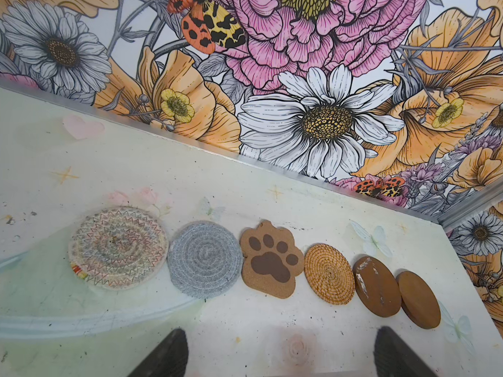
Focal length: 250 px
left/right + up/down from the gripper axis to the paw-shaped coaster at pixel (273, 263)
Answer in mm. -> The alignment correction needed for the paw-shaped coaster at pixel (273, 263) in the tool frame is 11 mm to the left and 172 mm down.
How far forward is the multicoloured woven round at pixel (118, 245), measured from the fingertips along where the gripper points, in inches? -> Depth-wise, along the approach, the multicoloured woven round at pixel (118, 245) lies in front of the fingers by 8 in.
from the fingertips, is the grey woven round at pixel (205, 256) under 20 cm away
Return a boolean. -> false
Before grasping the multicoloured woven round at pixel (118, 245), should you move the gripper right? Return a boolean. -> false
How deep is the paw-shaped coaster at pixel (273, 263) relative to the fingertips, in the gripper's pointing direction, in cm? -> To be level with the paw-shaped coaster at pixel (273, 263), the gripper must still advance 25 cm.
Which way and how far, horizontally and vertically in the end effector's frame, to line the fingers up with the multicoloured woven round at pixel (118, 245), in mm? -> The alignment correction needed for the multicoloured woven round at pixel (118, 245) in gripper coordinates is 203 mm to the left and 95 mm down.
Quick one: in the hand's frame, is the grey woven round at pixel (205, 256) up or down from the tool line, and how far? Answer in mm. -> The up/down offset of the grey woven round at pixel (205, 256) from the tool axis, in the tool frame, is 134 mm down.
